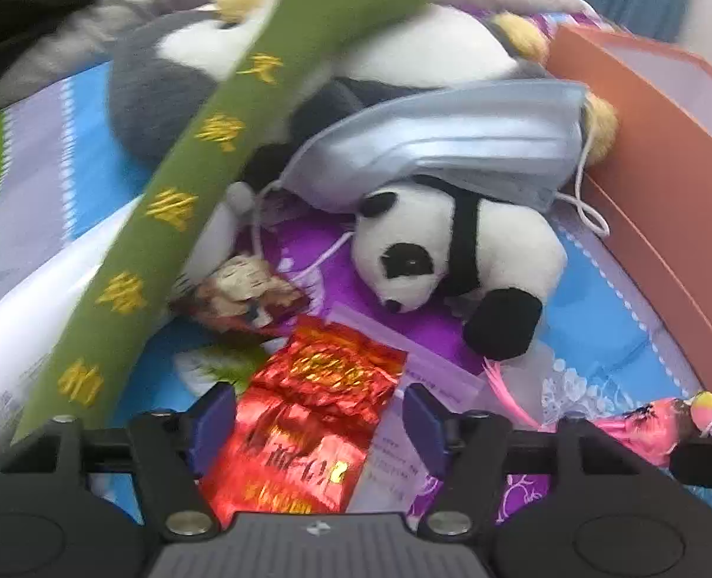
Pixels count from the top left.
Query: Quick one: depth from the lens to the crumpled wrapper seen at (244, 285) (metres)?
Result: 0.19 m, roughly.
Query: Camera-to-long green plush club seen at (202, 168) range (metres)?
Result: Somewhere near 0.16 m.
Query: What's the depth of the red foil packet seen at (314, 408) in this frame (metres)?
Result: The camera is 0.17 m from the red foil packet seen at (314, 408).
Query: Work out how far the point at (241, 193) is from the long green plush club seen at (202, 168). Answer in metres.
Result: They're about 0.06 m apart.
